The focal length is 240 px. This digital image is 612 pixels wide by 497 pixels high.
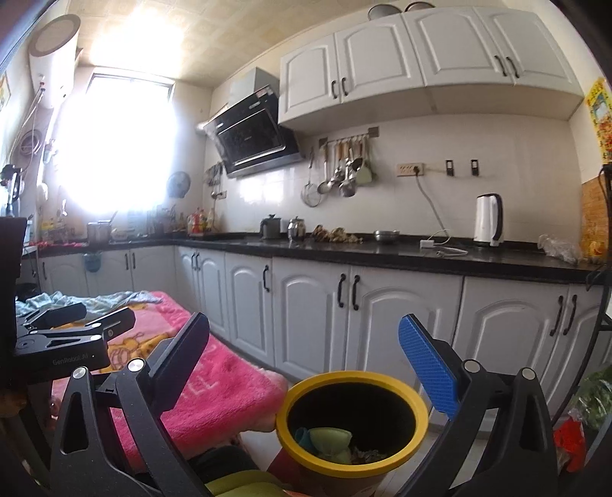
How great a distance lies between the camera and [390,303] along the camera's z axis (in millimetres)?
733

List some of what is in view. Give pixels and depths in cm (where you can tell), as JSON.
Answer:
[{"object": "red bag", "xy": [570, 440]}, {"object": "yellow-rimmed trash bin", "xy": [419, 417], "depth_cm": 30.0}]

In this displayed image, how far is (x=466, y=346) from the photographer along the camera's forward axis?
1.863ft

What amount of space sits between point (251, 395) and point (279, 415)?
6.6 cm

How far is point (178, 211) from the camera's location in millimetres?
2285

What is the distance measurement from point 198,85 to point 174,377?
3404 mm

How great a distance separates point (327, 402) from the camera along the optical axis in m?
0.44

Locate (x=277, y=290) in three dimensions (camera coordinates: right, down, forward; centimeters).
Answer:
(-12.4, 17.9, 106.5)

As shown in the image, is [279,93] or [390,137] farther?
[279,93]

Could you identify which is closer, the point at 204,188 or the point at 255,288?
the point at 255,288

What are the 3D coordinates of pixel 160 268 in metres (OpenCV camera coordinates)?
(-1.220, 0.149, 1.720)

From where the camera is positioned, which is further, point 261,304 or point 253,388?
point 261,304

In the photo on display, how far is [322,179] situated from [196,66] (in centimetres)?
219.0

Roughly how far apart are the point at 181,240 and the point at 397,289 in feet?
5.25

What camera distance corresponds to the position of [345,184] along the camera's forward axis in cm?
141.2

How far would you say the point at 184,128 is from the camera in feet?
7.44

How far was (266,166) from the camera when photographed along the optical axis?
1.77m

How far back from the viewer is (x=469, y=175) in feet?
3.11
